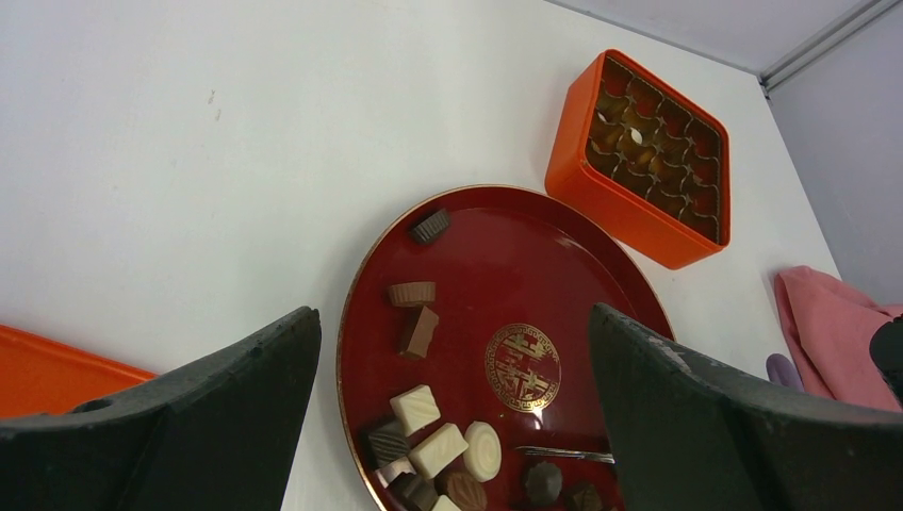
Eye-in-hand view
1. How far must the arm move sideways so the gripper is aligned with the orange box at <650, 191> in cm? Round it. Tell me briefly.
Roughly 19 centimetres right for the orange box at <650, 191>.
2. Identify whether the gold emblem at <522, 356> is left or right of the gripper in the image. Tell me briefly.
Right, as far as I can tell.
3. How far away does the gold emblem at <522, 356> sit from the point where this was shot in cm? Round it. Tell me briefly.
The camera is 37 centimetres from the gold emblem at <522, 356>.
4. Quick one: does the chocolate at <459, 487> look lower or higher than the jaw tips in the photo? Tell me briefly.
In the photo, the chocolate at <459, 487> appears lower than the jaw tips.
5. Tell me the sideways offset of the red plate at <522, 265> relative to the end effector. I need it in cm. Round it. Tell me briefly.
About 6 centimetres right, I think.
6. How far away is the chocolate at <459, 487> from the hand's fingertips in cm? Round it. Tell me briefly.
20 centimetres.
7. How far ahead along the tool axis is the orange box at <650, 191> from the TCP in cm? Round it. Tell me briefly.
Still 26 centimetres.
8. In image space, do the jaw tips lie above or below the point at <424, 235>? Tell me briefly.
The jaw tips appear below the point at <424, 235> in the frame.
